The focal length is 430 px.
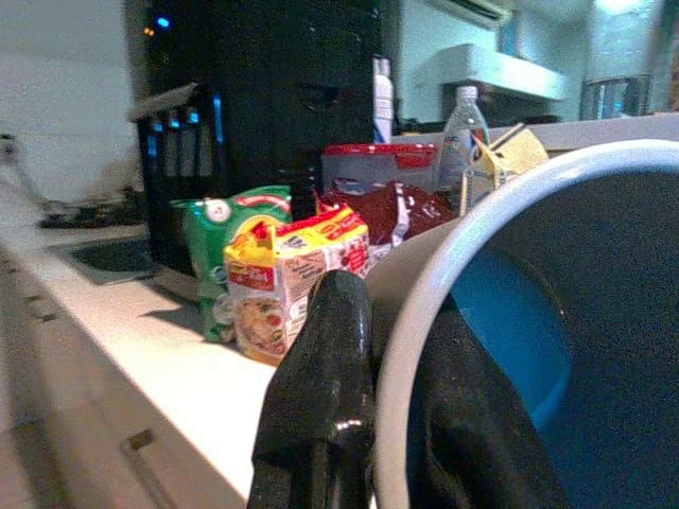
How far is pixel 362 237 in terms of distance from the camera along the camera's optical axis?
46.9cm

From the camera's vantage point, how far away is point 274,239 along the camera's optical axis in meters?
0.39

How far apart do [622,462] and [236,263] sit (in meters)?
0.36

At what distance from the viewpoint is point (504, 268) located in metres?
0.13

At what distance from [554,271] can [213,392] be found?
0.33m

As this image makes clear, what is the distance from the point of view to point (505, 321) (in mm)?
129

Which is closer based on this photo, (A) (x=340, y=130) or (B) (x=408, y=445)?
(B) (x=408, y=445)

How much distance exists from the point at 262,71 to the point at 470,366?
1.766ft

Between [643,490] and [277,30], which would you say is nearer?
[643,490]

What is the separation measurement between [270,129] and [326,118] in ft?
0.31

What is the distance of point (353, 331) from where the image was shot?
6.9 cm

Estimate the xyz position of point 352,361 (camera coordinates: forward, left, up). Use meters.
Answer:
(0.063, -0.002, -0.016)

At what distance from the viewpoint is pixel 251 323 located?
422 millimetres

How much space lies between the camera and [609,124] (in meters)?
0.55

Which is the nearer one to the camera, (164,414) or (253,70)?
(164,414)

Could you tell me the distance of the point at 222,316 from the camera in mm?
465

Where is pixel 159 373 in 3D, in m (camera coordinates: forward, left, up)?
(0.412, 0.175, -0.116)

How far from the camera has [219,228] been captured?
17.82 inches

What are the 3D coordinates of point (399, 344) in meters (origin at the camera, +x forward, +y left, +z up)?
(0.062, -0.008, -0.013)

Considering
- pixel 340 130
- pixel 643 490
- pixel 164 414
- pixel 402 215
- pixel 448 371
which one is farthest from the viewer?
pixel 340 130

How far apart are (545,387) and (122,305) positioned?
619 millimetres

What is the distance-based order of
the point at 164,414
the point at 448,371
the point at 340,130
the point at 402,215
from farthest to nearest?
the point at 340,130
the point at 402,215
the point at 164,414
the point at 448,371
